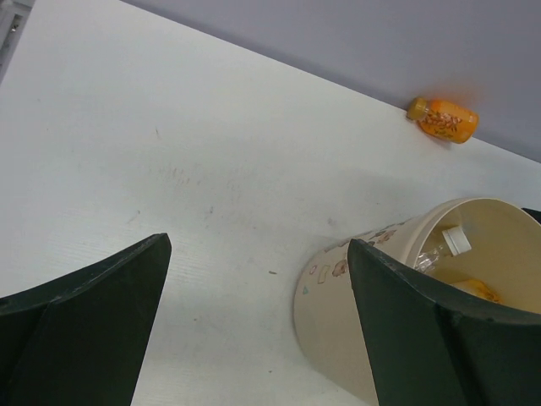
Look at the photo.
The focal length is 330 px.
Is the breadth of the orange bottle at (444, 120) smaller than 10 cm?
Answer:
Yep
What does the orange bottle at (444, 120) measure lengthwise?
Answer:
12.2 cm
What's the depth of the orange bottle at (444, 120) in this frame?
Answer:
60.4 cm
